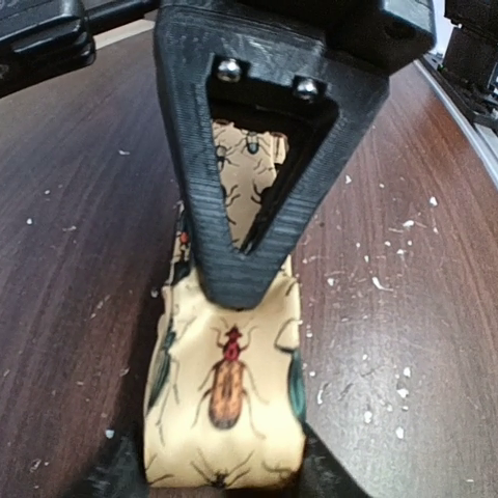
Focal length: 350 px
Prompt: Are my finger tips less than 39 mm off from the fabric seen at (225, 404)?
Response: yes

